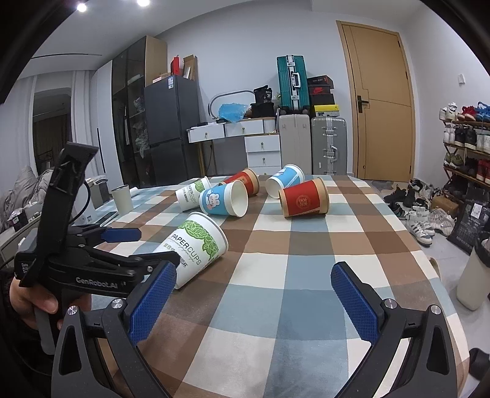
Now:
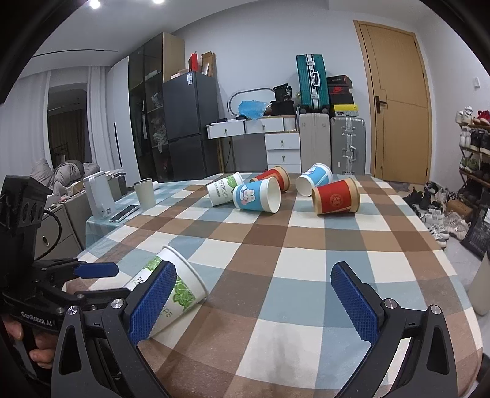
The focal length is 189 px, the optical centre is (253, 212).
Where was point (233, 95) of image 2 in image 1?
[214, 98]
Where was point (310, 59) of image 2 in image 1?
[290, 61]
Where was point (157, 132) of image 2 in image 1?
[139, 137]
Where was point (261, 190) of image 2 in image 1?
[225, 194]
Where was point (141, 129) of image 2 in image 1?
[123, 134]
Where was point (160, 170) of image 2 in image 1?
[143, 175]
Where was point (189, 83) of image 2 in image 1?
[170, 87]
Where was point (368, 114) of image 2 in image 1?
[350, 113]
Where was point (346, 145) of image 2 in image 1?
[327, 145]
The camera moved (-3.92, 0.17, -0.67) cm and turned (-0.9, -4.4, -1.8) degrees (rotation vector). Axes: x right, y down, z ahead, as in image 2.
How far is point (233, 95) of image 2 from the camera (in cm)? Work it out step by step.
In image 1: (214, 98)
Lens distortion: too large to triangulate
Depth ≈ 203.1 cm
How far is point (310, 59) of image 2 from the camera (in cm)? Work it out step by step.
In image 1: (290, 61)
Lens distortion: too large to triangulate
Depth ≈ 132.6 cm
